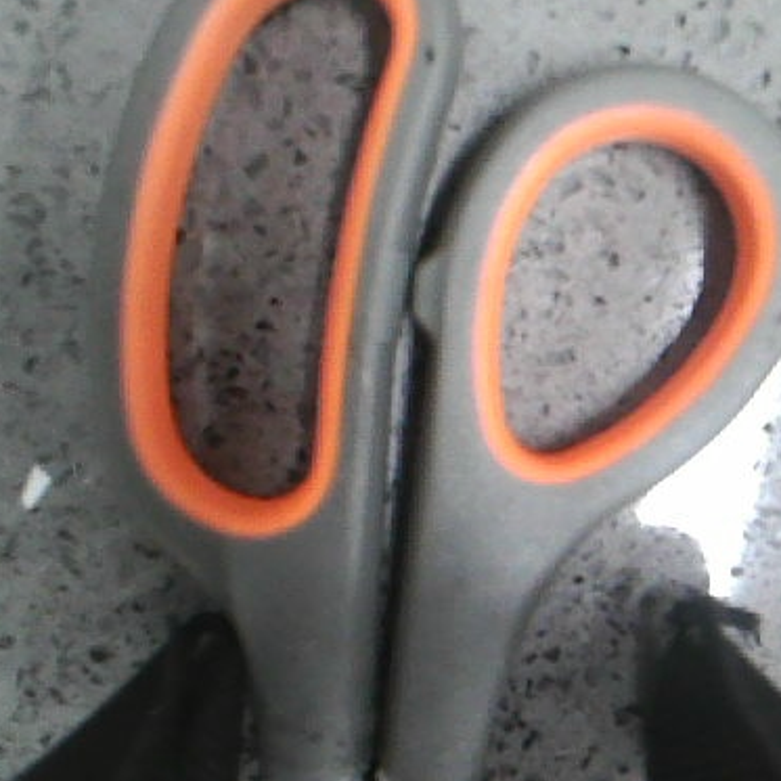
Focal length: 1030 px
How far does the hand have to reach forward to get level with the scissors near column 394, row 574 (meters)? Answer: Still 0.005 m.
